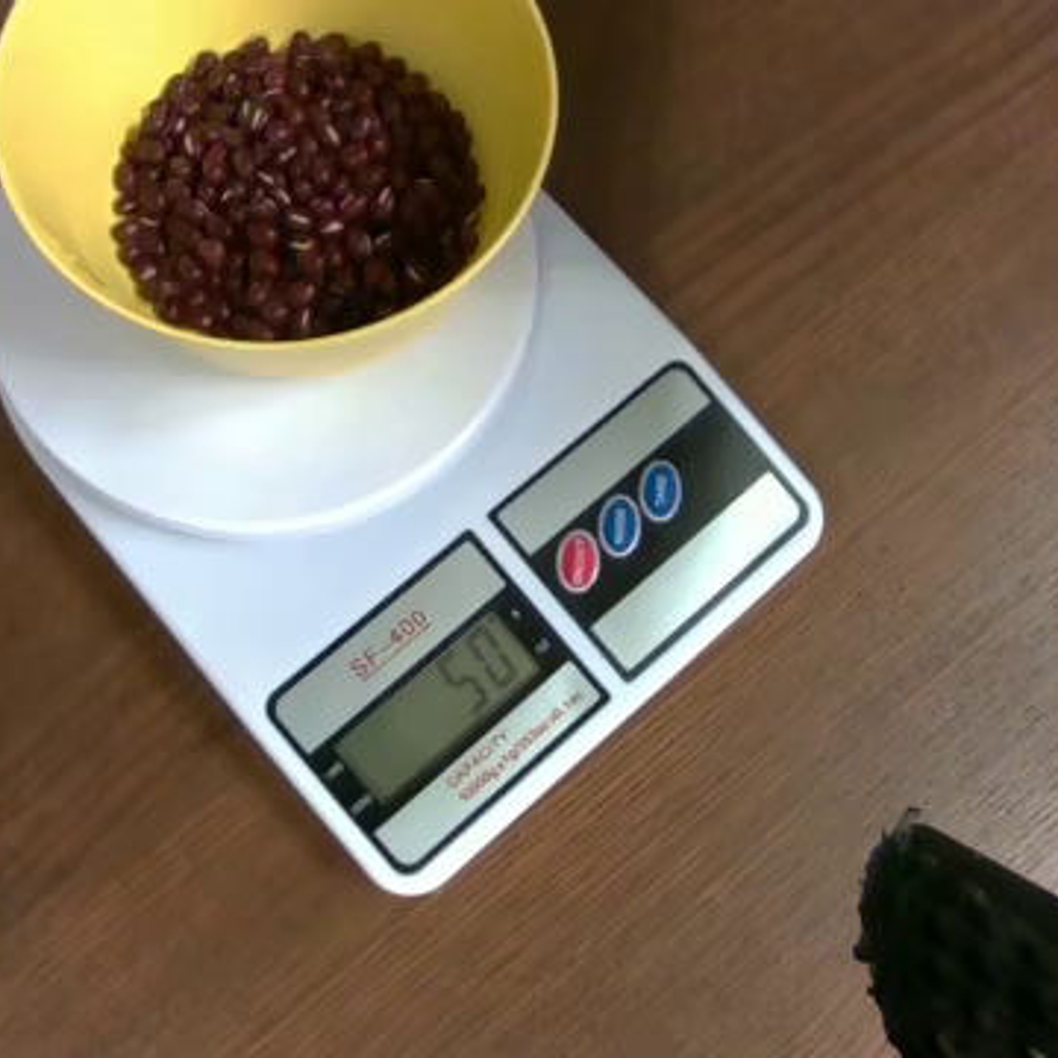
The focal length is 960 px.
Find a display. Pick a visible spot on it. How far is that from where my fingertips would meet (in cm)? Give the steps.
Where the fingertips would meet: at (430, 869), depth: about 9.5 cm
Display: at (448, 703), depth: about 23.8 cm
Forward = object depth - fingertip depth = 23.8 - 9.5 = 14.3 cm
Right of the fingertips: about 0.3 cm
Down from the fingertips: about 0.9 cm
Distance = sqrt(forward^2 + right^2 + down^2) = sqrt(14.3^2 + 0.3^2 + 0.9^2) = 14.3 cm
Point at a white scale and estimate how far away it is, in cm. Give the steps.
Pixel: (448, 539)
Edge pixels: (148, 602), (583, 232)
Size in the image = sqrt((583 - 148)^2 + (602 - 232)^2) = 571 px
Real size: about 15.1 cm
Distance = focal length * real size / size in the image = 960 * 15.1 / 571 = 25.4 cm
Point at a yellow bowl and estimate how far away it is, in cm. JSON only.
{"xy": [89, 57], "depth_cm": 21.9}
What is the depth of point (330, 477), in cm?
23.3
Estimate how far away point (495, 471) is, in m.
0.246
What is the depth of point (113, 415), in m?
0.234
